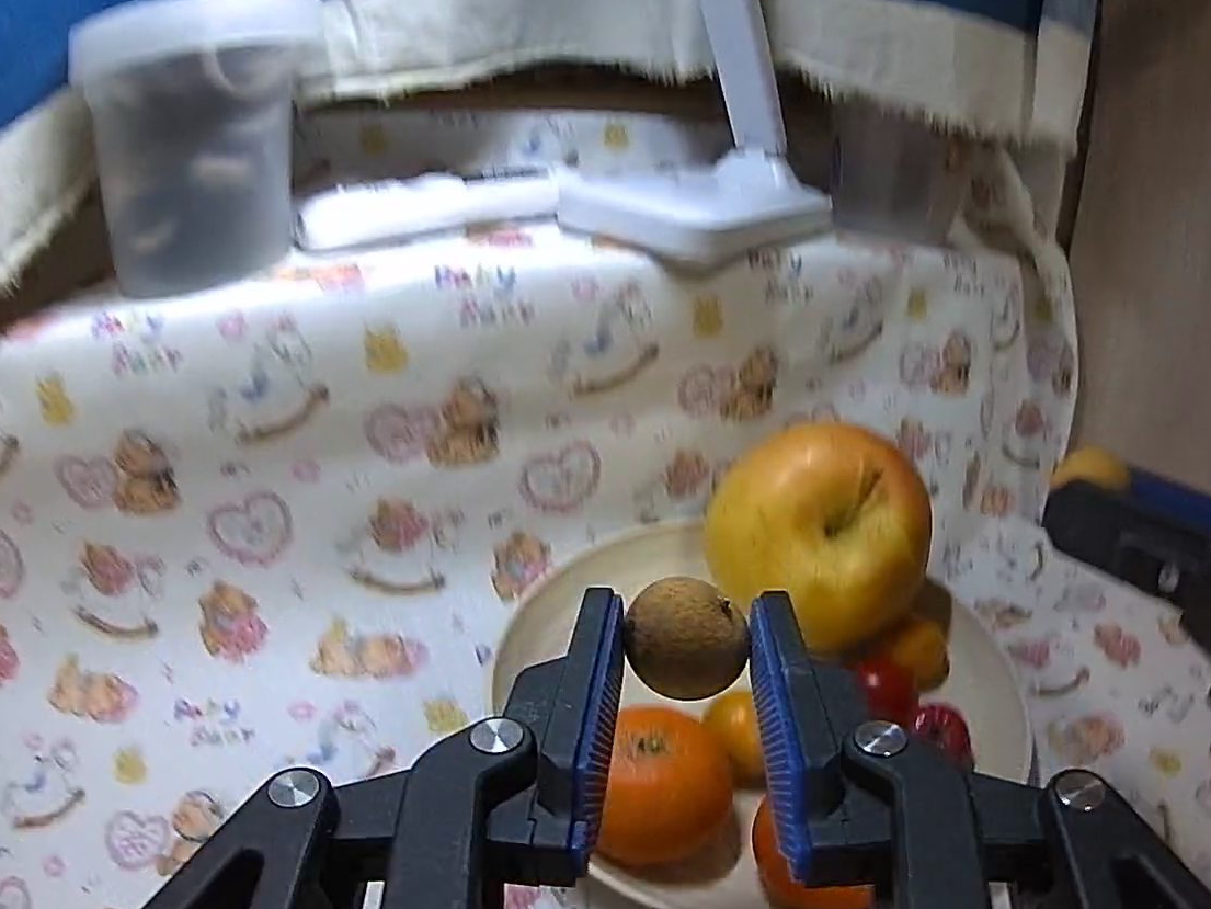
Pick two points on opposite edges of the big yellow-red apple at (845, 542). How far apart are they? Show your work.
Physical size ≈ 8.6 cm
Endpoints: (727, 471), (920, 588)
Size in the image = √((920 − 727)² + (588 − 471)²) = 226 px
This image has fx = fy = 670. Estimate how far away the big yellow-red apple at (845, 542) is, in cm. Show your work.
Distance from the camera = focal length × physical size ÷ size in the image = 670 × 8.6 ÷ 226 = 25.5 cm
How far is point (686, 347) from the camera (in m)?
0.287
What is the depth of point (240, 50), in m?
0.163
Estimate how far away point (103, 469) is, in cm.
18.3
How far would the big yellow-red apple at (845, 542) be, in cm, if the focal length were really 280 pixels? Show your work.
Distance from the camera = focal length × physical size ÷ size in the image = 280 × 8.6 ÷ 226 = 10.7 cm
